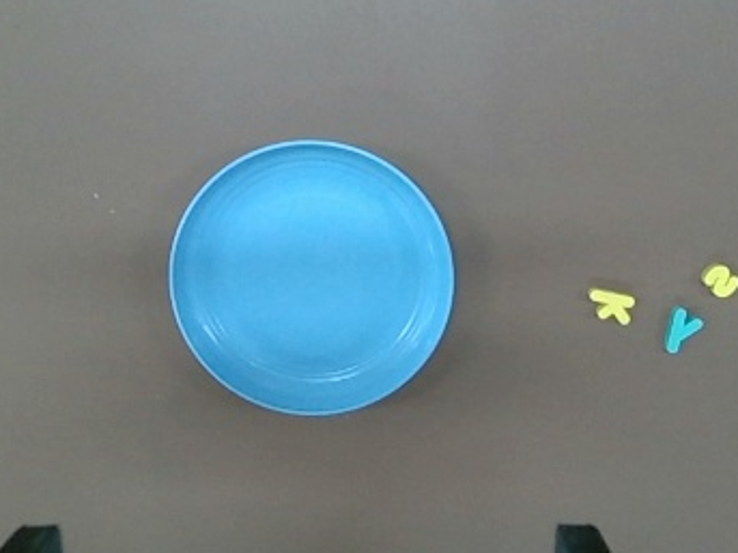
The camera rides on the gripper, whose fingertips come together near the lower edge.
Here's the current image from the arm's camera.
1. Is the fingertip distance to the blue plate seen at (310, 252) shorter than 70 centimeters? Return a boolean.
True
